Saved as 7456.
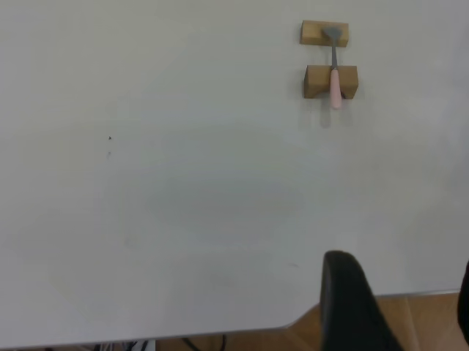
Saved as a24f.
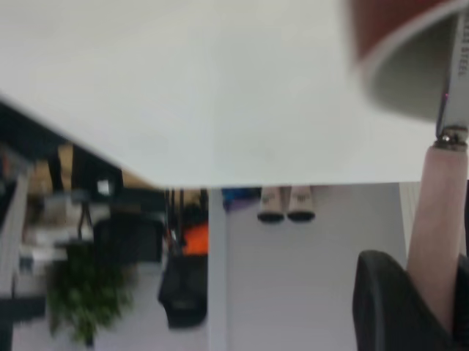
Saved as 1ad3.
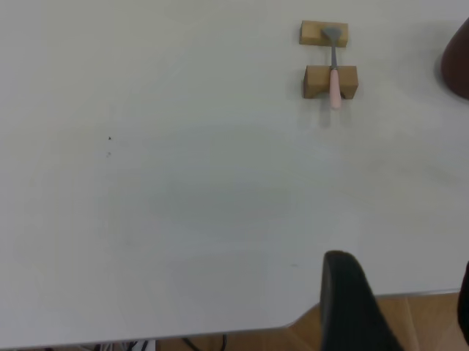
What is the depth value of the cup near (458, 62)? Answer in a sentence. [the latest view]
The distance between the lens and the cup near (458, 62) is 51.7 cm.
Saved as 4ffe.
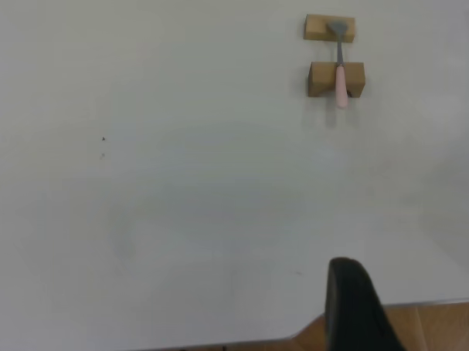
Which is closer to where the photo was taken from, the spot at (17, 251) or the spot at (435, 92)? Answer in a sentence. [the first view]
Measured from the camera, the closer of the spot at (17, 251) and the spot at (435, 92) is the spot at (17, 251).
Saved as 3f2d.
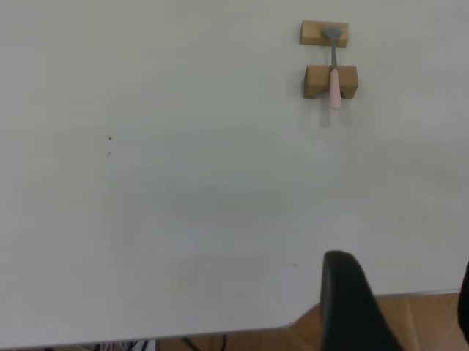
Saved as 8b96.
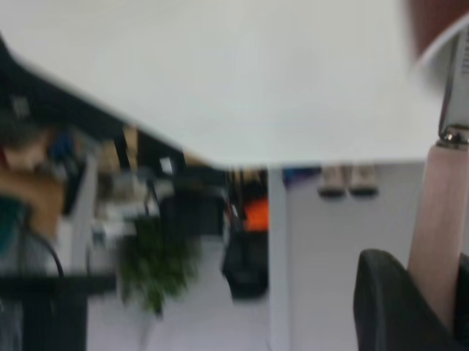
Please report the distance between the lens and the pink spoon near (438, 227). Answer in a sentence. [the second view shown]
The pink spoon near (438, 227) lies at roughly 10.9 cm from the camera.
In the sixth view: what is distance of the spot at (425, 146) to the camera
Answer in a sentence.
The spot at (425, 146) has a depth from the camera of 51.5 cm.
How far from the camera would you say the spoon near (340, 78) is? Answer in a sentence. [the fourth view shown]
The photo places the spoon near (340, 78) at a depth of 51.0 cm.
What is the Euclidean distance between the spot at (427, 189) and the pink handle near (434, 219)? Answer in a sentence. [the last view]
The straight-line distance between the spot at (427, 189) and the pink handle near (434, 219) is 0.8 cm.
